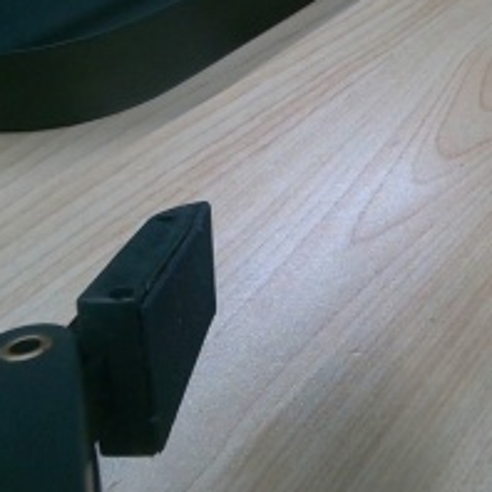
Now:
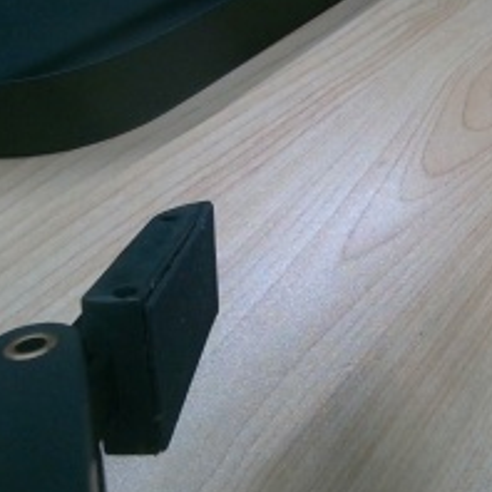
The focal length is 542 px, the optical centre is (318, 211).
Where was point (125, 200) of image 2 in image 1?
[129, 176]
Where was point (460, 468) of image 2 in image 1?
[471, 460]
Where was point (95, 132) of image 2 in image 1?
[99, 107]
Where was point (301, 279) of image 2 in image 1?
[309, 261]
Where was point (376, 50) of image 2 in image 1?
[391, 27]
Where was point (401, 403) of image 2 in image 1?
[410, 392]
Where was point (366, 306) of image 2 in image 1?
[376, 291]
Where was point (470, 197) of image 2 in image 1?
[487, 180]
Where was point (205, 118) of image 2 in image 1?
[212, 94]
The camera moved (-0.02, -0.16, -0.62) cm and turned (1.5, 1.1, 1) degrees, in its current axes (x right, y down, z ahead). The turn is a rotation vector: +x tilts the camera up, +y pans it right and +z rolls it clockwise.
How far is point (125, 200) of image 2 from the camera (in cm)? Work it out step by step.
Match in image 1: (129, 176)
Lens distortion: small
With the camera's turn undone = (129, 176) rotated by (-1.5, -1.1, -1) degrees = (117, 193)
Shift in x = 117 − 125 = -8 px, too small to triangulate
Estimated depth ≈ 17.5 cm
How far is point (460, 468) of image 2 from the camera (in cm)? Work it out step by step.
Match in image 1: (471, 460)
Lens distortion: small
With the camera's turn undone = (471, 460) rotated by (-1.5, -1.1, -1) degrees = (466, 473)
Shift in x = 466 − 460 = 6 px, too small to triangulate
Estimated depth ≈ 12.4 cm
